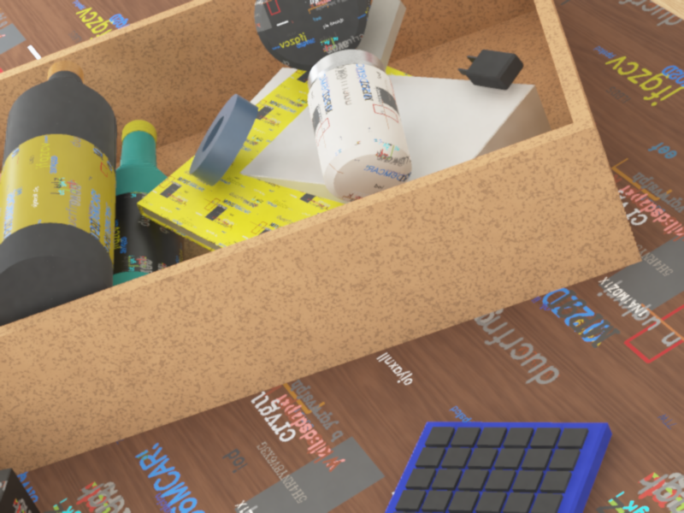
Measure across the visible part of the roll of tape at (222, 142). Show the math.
Physical span ≈ 6.9 cm
Edge pixels: (200, 179), (247, 101)
Span in the image = √((247 − 200)² + (179 − 101)²) = 91 px
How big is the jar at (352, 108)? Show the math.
Physical span ≈ 11.3 cm
Edge pixels: (338, 51), (373, 193)
Span in the image = √((373 − 338)² + (193 − 51)²) = 146 px
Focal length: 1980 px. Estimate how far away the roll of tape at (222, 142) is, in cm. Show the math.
Distance from the camera = focal length × physical span ÷ span in the image = 1980 × 6.9 ÷ 91 = 150.1 cm
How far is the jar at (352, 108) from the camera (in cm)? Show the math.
Distance from the camera = focal length × physical span ÷ span in the image = 1980 × 11.3 ÷ 146 = 153.2 cm
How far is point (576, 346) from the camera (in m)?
1.35
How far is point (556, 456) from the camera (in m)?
1.25
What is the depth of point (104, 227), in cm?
145.2
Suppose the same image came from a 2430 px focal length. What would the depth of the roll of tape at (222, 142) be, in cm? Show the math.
Distance from the camera = focal length × physical span ÷ span in the image = 2430 × 6.9 ÷ 91 = 184.3 cm
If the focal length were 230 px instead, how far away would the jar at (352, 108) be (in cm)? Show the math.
Distance from the camera = focal length × physical span ÷ span in the image = 230 × 11.3 ÷ 146 = 17.8 cm
